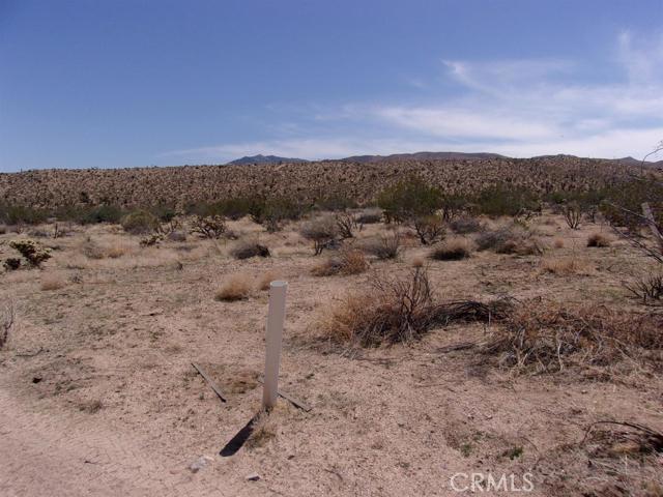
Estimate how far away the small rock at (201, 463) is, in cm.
442.6
